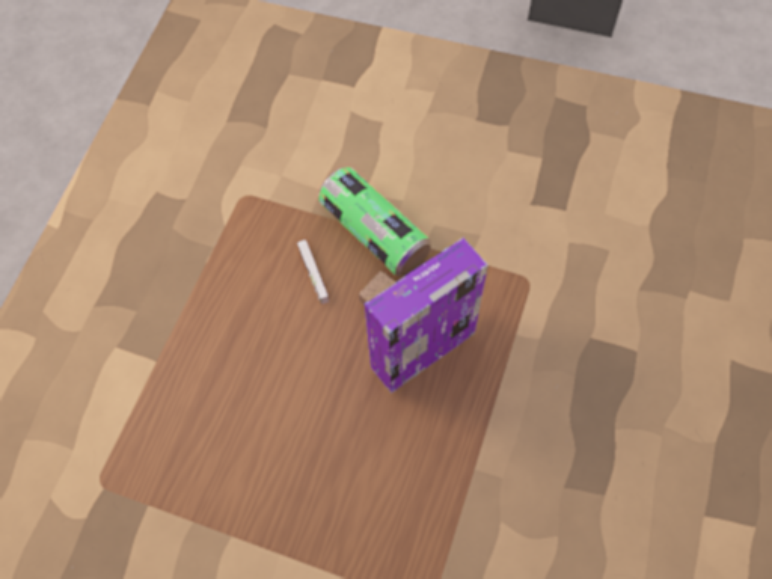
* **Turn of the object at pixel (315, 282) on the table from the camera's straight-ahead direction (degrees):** 19
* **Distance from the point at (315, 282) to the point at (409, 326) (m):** 0.193
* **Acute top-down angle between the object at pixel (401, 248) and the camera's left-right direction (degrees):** 47
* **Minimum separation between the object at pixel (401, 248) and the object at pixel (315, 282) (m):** 0.042
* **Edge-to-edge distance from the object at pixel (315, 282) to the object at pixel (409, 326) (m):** 0.089
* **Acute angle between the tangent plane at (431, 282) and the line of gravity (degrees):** 90
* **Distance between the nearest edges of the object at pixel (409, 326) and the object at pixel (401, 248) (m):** 0.059
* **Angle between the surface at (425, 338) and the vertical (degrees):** 0
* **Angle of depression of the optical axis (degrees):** 64
